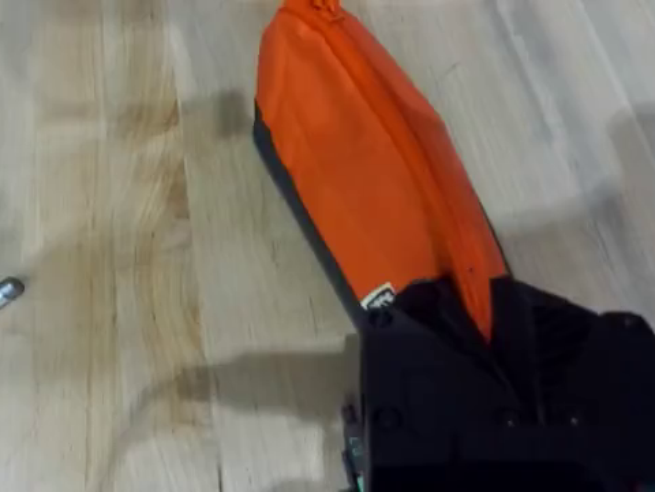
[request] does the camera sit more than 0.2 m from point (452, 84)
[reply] Yes.
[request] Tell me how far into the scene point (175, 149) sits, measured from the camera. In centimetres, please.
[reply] 31.7 cm.
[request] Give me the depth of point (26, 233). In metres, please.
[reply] 0.305 m.
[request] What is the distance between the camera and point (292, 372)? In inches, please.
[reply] 10.4 in.
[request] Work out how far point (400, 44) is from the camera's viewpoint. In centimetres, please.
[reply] 33.4 cm.
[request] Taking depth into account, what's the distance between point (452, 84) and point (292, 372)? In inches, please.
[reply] 8.1 in.
